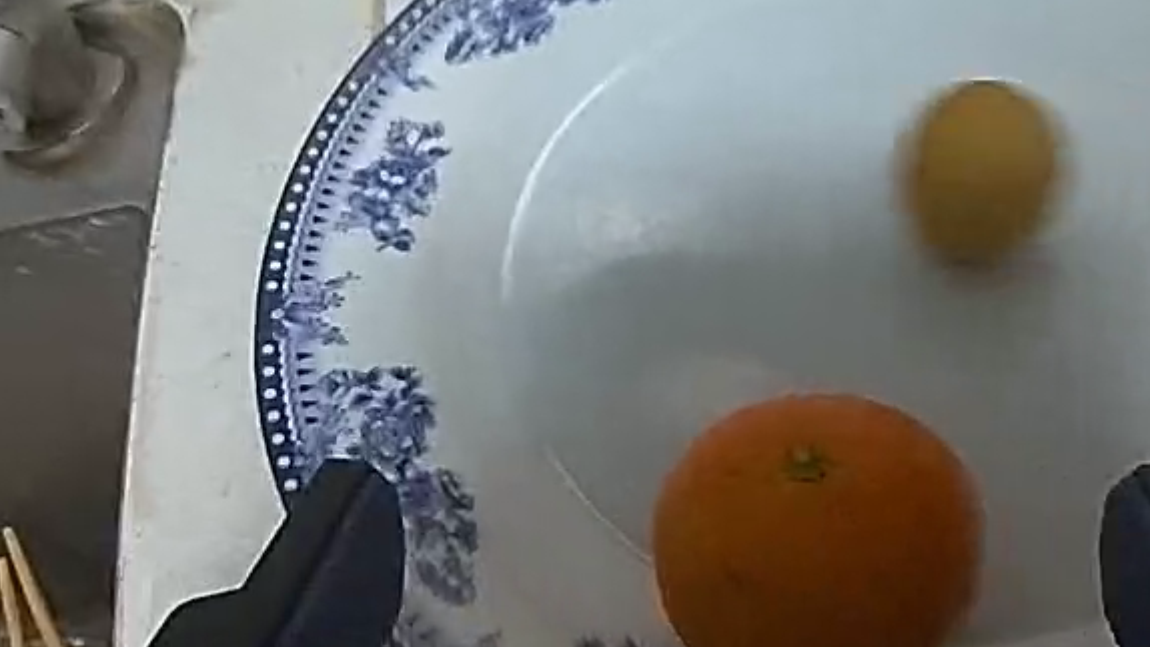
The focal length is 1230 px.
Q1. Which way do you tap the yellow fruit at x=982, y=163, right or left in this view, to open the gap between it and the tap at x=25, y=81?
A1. Right.

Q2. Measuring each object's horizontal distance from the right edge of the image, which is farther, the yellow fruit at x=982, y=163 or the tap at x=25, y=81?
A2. The tap.

